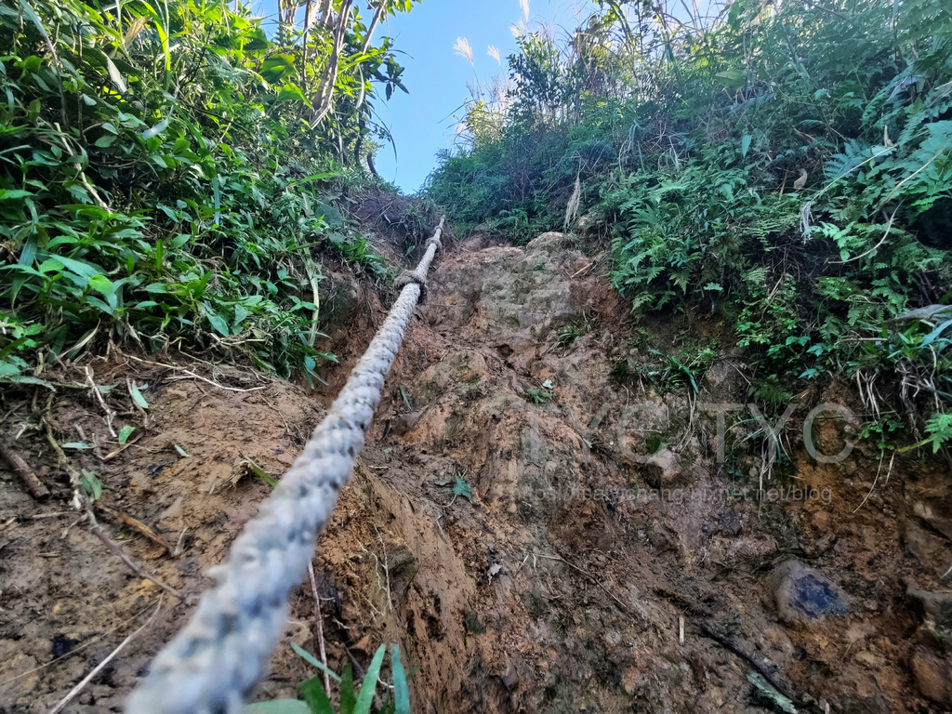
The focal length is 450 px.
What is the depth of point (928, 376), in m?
0.79
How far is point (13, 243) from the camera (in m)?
0.65
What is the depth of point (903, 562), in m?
0.78
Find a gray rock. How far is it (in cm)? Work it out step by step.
Pixel: (804, 594)
Opposite edges: (770, 577), (845, 612)
Apparent size = √((845 - 770)² + (612 - 577)²) = 83 px
Physical size ≈ 14.7 cm
Depth = focal length · physical size / apparent size = 450 · 14.7 / 83 = 79.7 cm
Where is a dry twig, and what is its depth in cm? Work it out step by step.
Pixel: (319, 626)
Opposite edges: (310, 561), (327, 691)
Apparent size = √((327 - 310)² + (691 - 561)²) = 131 px
Physical size ≈ 13.9 cm
Depth = focal length · physical size / apparent size = 450 · 13.9 / 131 = 47.7 cm
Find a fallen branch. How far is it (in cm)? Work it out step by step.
Pixel: (90, 516)
Opposite edges: (43, 419), (182, 600)
Apparent size = √((182 - 43)² + (600 - 419)²) = 228 px
Physical size ≈ 26.6 cm
Depth = focal length · physical size / apparent size = 450 · 26.6 / 228 = 52.5 cm
